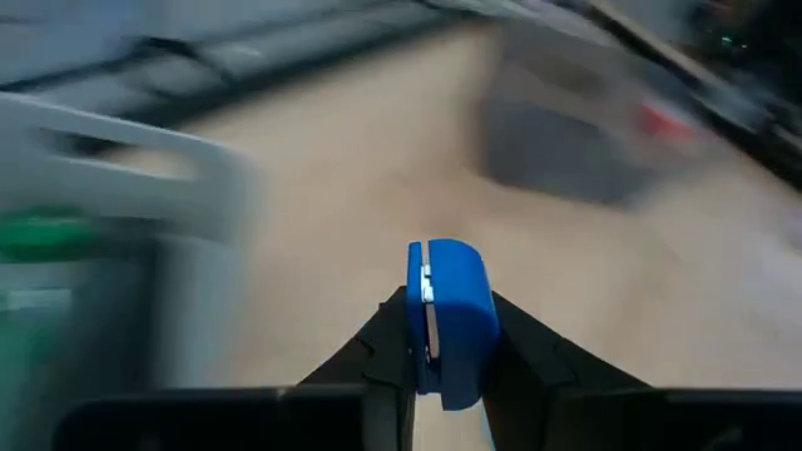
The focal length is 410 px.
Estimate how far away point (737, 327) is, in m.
0.347
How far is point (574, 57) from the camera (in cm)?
45.9
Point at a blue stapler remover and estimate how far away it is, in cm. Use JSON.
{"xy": [455, 330], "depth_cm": 7.9}
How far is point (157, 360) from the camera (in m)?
0.202
